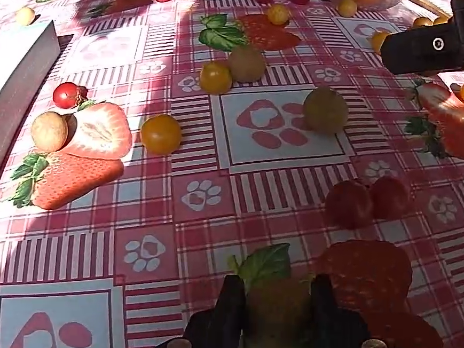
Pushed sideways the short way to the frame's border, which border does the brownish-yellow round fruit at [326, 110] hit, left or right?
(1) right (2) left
1
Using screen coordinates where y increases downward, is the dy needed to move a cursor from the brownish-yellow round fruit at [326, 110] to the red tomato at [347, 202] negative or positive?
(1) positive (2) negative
1
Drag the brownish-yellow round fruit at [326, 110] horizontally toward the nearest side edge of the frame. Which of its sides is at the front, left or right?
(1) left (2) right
2
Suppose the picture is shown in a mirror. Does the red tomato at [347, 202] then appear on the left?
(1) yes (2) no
1
